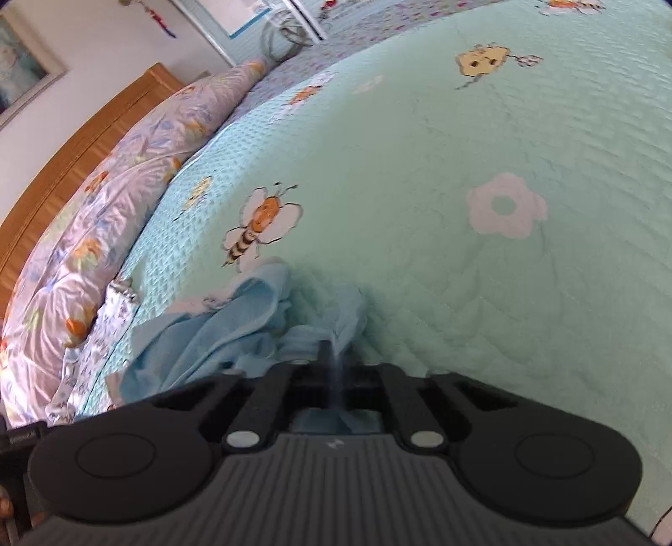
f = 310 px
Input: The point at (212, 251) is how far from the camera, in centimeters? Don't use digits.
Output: Thirty-eight centimetres
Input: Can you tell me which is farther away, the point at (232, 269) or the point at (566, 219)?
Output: The point at (232, 269)
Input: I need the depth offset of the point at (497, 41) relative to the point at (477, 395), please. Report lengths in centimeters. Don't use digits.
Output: Twenty-three centimetres
